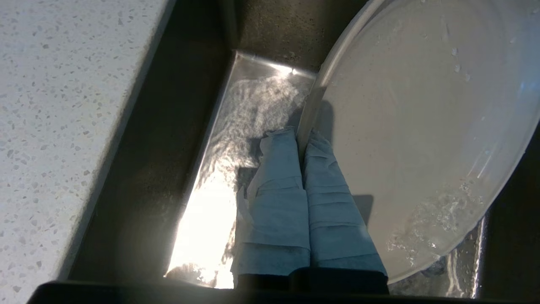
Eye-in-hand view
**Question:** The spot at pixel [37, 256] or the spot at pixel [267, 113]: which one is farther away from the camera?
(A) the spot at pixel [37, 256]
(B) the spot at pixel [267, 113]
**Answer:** B

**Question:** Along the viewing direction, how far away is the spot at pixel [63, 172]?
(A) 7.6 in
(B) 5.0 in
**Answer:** A

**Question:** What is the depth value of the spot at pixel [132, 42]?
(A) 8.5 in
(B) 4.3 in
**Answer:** A

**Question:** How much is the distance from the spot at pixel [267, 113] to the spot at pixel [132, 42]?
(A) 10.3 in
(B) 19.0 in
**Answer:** A

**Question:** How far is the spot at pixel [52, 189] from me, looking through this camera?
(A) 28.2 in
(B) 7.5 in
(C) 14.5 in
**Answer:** B

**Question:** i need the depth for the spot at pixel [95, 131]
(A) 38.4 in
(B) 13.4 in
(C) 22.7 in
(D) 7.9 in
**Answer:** D

